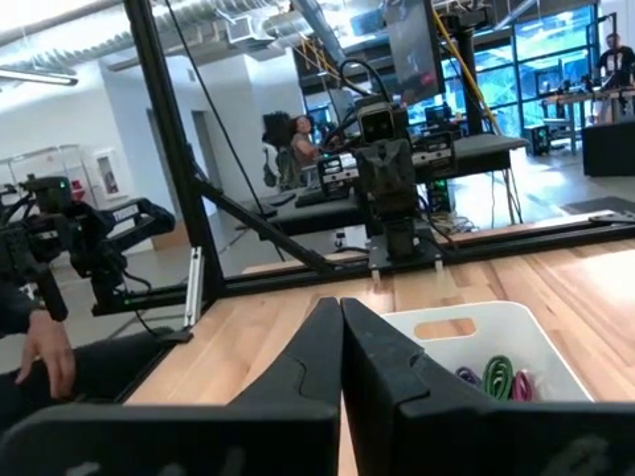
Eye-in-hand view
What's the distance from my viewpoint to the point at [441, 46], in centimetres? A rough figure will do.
approximately 96 centimetres
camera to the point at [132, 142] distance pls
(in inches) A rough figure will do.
approximately 185 inches
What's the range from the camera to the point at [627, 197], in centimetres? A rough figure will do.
approximately 360 centimetres
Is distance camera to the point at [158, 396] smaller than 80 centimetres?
yes
